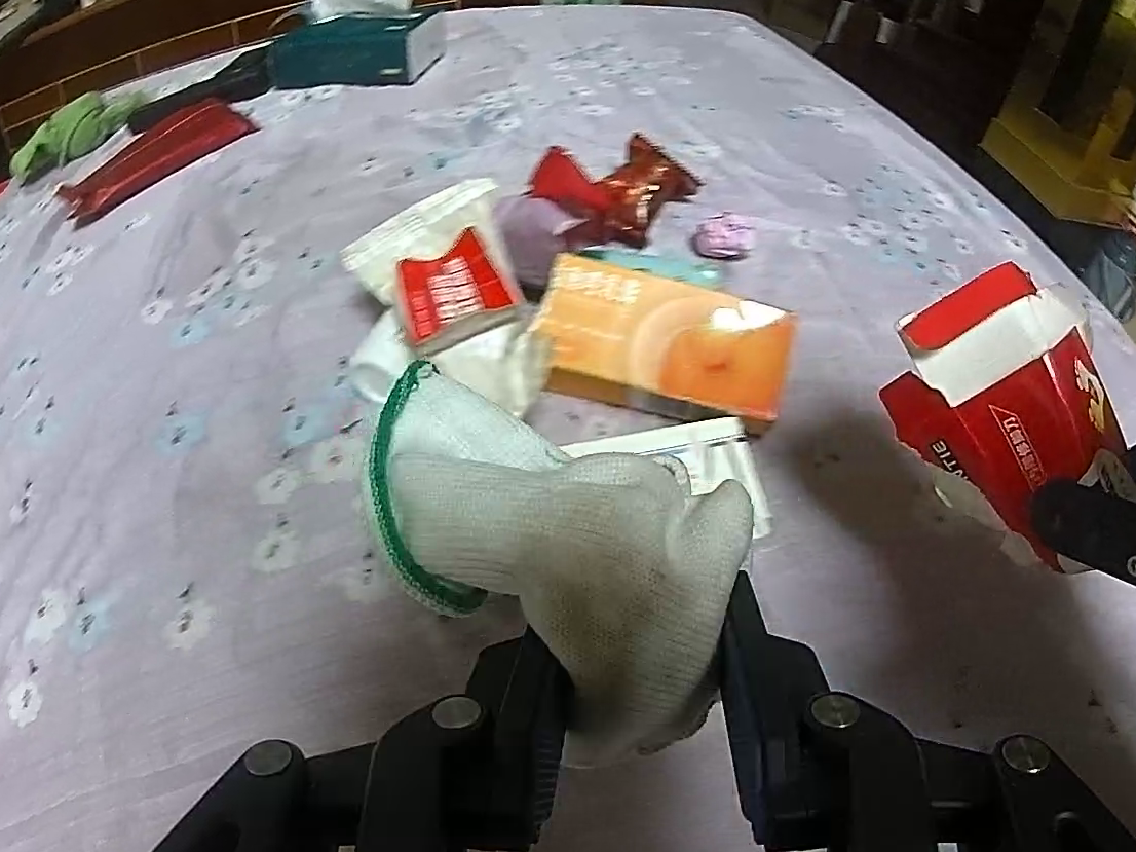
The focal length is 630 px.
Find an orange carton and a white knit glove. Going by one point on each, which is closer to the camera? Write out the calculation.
Orange carton: at (636, 339), depth ≈ 24.0 cm
White knit glove: at (618, 566), depth ≈ 9.7 cm
Depths: 9.7 < 24.0
Closer to the camera: white knit glove
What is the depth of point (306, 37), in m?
0.419
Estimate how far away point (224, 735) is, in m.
0.155
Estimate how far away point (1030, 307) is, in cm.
15.1
